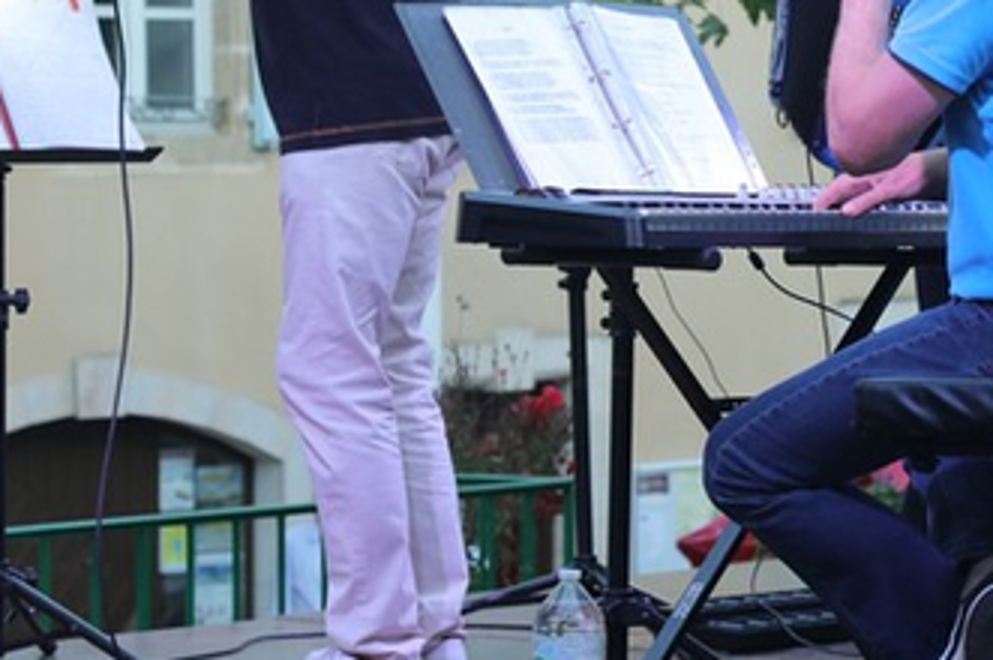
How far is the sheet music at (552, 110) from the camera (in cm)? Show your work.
Edge pixels: (446, 10), (656, 184)
True size ≈ 39.6 cm
Apparent size = sqrt((656 - 446)^2 + (184 - 10)^2) = 273 px
Focal length ≈ 3180 px
Distance from the camera = focal length * true size / apparent size = 3180 * 39.6 / 273 = 461.3 cm
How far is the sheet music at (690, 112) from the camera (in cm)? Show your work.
Edge pixels: (623, 6), (716, 195)
True size ≈ 32.1 cm
Apparent size = sqrt((716 - 623)^2 + (195 - 6)^2) = 211 px
Distance from the camera = focal length * true size / apparent size = 3180 * 32.1 / 211 = 483.8 cm
